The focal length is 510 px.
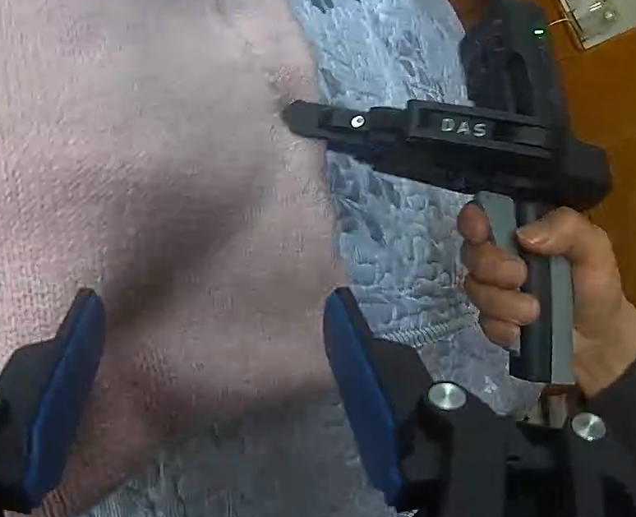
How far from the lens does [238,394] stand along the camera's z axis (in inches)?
7.95

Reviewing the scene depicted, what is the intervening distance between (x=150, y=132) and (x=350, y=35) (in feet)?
1.175

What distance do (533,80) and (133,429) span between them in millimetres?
236

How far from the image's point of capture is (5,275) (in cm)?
11.9

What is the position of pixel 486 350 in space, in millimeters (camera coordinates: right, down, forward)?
(189, 105, 536)

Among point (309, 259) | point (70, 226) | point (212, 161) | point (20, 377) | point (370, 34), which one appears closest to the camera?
point (20, 377)

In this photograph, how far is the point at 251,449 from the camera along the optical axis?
253mm

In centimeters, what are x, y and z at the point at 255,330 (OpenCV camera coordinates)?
(-2.6, 3.0, 21.3)

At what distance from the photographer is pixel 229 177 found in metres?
0.198

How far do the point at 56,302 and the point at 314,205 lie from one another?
14.7cm

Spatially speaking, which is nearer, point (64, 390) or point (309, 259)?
point (64, 390)

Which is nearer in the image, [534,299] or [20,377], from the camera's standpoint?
[20,377]

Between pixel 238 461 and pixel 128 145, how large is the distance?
0.558 feet

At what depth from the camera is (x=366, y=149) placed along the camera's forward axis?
0.857 ft

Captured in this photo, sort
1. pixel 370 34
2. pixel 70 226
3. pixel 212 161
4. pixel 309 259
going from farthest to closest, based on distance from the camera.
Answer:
pixel 370 34 → pixel 309 259 → pixel 212 161 → pixel 70 226

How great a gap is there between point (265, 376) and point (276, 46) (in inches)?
6.57

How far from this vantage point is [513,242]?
0.259 meters

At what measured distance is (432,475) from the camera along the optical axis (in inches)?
2.97

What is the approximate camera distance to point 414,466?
7.8cm

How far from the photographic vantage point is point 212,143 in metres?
0.191

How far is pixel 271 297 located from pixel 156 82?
0.341 feet

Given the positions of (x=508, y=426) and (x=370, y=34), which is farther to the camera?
(x=370, y=34)

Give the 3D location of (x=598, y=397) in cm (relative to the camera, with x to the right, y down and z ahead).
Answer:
(17.3, 8.9, 26.5)
